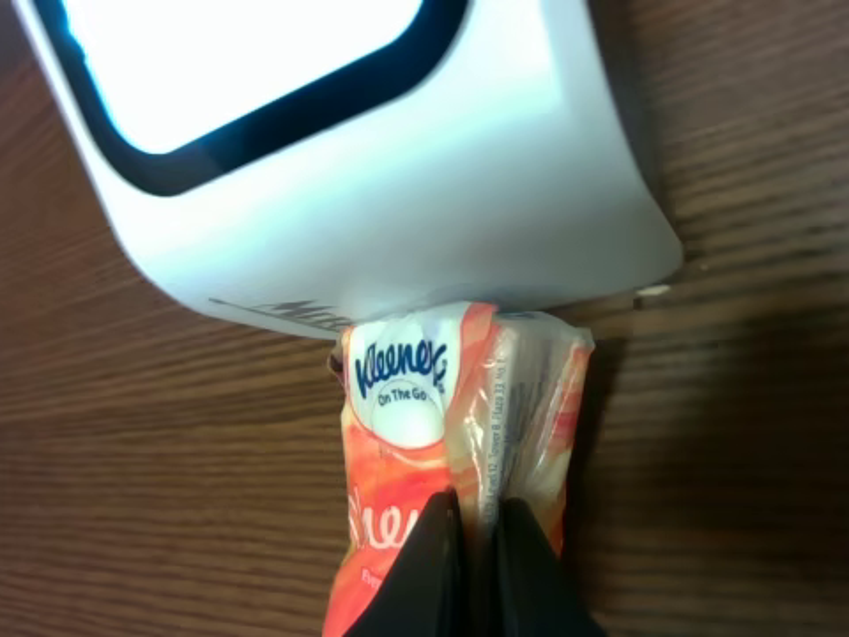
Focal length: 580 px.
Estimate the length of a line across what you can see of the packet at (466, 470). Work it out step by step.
Physical span: about 4.1 cm
Edges: (348, 467), (565, 473)
Span in the image = sqrt((565 - 348)^2 + (473 - 467)^2) = 217 px
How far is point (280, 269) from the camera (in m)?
0.088
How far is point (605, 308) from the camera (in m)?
0.121
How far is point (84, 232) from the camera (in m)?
0.221
